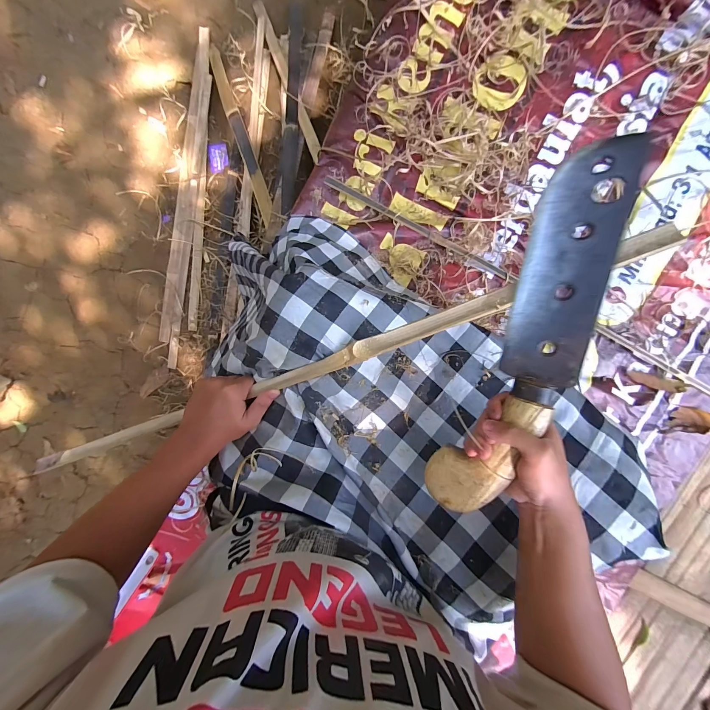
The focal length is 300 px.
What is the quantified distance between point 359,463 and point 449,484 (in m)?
0.12

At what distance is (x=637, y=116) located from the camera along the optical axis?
0.49 metres

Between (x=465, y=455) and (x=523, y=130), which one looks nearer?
(x=465, y=455)

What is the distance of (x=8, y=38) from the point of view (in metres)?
0.92

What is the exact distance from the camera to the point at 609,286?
1.694 ft

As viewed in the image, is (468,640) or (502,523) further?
(468,640)

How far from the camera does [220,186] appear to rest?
94.7 centimetres

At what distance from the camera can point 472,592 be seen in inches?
15.12

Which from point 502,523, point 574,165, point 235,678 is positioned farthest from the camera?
point 502,523

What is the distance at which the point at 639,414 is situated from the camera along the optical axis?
53.6 centimetres

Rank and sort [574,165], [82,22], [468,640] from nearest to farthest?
1. [574,165]
2. [468,640]
3. [82,22]

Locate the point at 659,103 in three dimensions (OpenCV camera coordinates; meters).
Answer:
(0.489, -0.405, 0.488)

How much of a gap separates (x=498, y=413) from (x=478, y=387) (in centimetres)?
10.3

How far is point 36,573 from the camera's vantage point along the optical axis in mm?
257

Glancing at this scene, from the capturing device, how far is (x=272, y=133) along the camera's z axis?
922 millimetres

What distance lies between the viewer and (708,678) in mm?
587

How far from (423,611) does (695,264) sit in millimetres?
690

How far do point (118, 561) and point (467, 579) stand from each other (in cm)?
40.1

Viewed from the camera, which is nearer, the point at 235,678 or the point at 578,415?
the point at 235,678

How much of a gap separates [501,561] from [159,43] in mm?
1493

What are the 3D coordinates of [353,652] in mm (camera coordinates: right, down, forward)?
(-1, 226, 230)

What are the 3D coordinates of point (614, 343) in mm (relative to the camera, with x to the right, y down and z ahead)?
(455, -20, 533)

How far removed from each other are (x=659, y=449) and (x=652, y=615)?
0.33m
